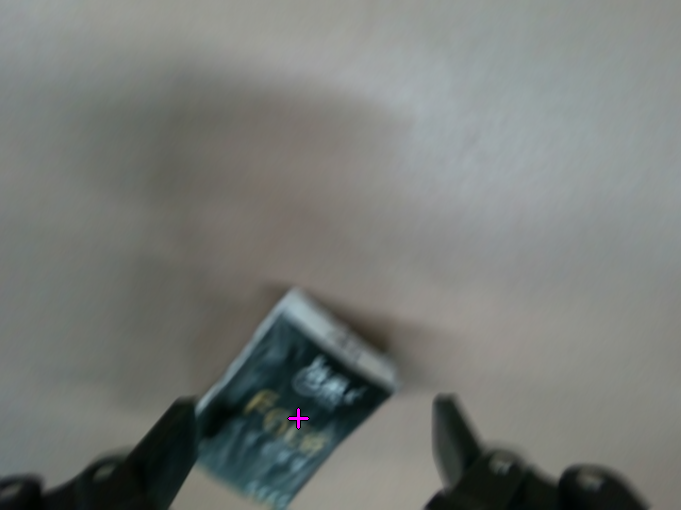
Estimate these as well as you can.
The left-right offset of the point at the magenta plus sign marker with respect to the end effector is 0.2 inches to the left.
